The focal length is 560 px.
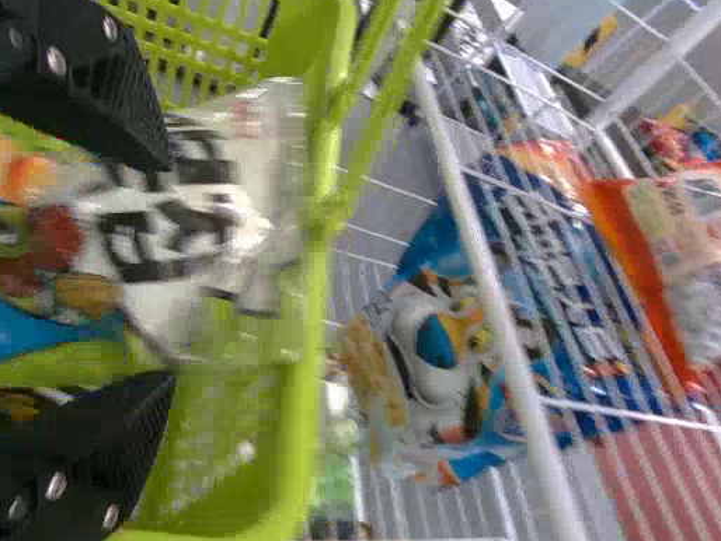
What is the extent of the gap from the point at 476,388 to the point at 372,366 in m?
0.115

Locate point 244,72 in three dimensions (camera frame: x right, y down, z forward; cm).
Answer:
(-8.3, -14.3, 39.9)

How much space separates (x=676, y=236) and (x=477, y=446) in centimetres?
22.3

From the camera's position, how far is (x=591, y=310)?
16.86 inches

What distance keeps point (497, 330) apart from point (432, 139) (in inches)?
5.74

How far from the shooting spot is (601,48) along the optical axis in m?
2.117

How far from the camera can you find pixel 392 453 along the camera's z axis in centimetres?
49.8

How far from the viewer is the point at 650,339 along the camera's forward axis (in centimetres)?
36.4

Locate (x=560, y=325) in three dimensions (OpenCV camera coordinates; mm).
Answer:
(156, 43, 428)

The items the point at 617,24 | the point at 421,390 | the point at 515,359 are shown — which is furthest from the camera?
the point at 617,24

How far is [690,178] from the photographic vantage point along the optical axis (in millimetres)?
366

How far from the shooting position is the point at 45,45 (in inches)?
4.24

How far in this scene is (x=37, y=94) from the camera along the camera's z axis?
116 mm

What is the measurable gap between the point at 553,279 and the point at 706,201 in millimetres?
127

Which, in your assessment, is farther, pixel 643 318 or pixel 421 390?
pixel 421 390

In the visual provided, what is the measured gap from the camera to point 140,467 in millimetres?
145

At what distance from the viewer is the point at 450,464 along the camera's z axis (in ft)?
1.594

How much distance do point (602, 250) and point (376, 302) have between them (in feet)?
0.729

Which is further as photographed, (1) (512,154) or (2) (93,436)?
(1) (512,154)

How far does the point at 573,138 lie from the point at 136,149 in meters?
0.530

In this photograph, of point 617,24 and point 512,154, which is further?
point 617,24

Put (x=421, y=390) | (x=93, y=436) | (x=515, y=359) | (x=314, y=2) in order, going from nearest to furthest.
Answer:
(x=93, y=436) → (x=515, y=359) → (x=314, y=2) → (x=421, y=390)

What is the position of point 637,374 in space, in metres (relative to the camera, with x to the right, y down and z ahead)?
(0.206, 0.078, 0.402)
